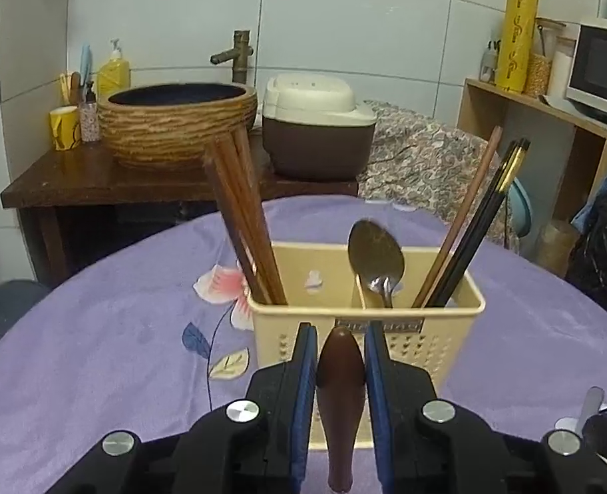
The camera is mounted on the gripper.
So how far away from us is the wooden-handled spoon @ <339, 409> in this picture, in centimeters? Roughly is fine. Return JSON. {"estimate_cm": 12}
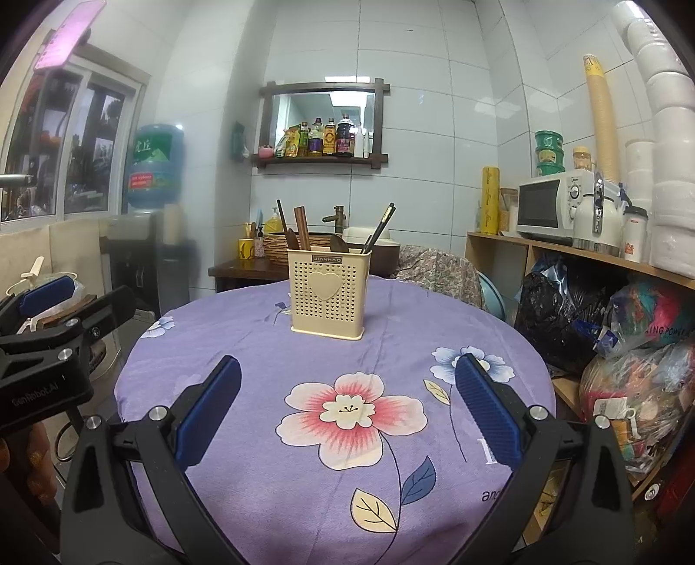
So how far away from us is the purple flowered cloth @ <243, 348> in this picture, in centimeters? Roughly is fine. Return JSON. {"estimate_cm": 41}
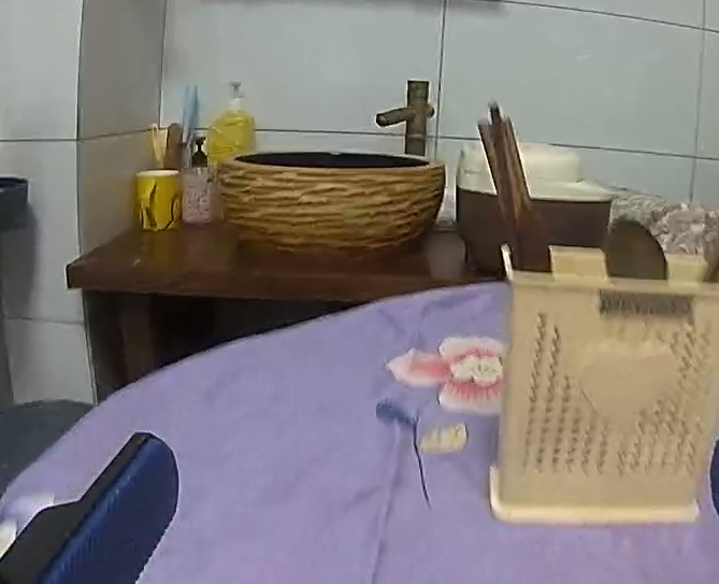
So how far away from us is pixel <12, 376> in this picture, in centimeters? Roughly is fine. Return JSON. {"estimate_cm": 107}
